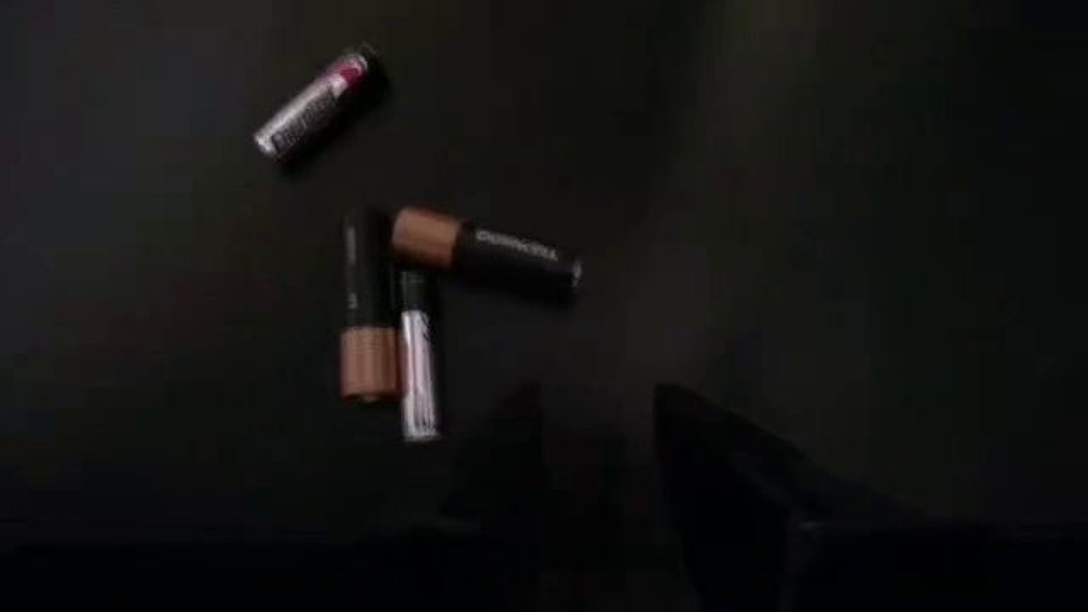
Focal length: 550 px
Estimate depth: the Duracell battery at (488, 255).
about 14 cm
